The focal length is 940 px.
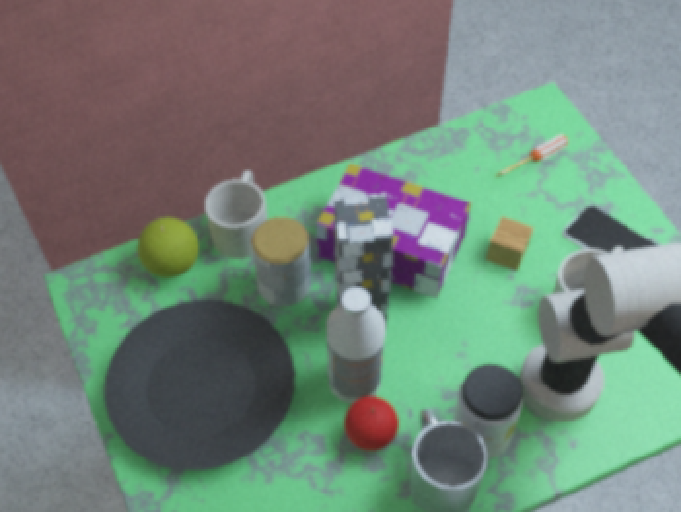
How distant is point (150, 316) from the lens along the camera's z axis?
1.242 m

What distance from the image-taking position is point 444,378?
121.0 centimetres

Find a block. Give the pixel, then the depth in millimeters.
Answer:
(508, 244), 1274 millimeters

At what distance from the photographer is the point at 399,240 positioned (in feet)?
4.061

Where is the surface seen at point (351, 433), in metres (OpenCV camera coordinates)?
(0.013, 0.213, 1.120)

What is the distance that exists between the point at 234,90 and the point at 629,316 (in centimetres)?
97.5

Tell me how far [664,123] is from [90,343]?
1982 millimetres

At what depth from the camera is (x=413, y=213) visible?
1.263 meters

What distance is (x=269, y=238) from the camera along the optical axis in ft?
3.948

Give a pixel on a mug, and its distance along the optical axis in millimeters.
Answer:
(234, 211), 1354 millimeters

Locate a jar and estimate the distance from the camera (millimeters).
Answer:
(491, 405), 1051 millimeters

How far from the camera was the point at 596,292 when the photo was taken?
910 millimetres

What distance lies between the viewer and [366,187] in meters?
1.289

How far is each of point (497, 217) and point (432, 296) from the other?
0.546ft

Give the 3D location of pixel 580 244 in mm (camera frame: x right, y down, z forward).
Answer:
(329, -15, 1319)

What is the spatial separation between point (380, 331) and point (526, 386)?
214mm

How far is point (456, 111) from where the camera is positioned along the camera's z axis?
2.751m

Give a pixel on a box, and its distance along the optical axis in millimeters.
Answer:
(364, 248), 1092 millimeters
